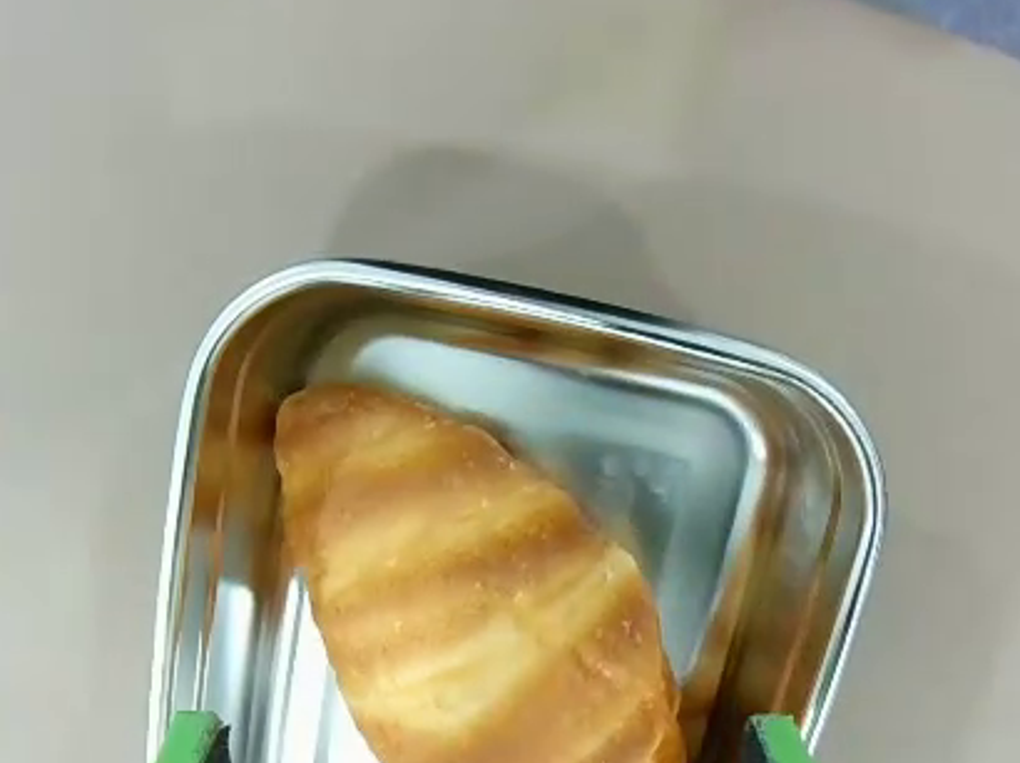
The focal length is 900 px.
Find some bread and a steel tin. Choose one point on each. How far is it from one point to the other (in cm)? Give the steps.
Bread: pixel (488, 652), depth ≈ 16.8 cm
Steel tin: pixel (824, 503), depth ≈ 16.8 cm
Difference across the image ≈ 7.1 cm
Depth difference = 16.8 − 16.8 = 0.0 cm
Distance = √(difference across the image² + depth difference²) = √(7.1² + 0.0²) = 7.1 cm
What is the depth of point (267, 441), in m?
0.192
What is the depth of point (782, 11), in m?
0.179
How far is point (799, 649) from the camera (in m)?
0.166
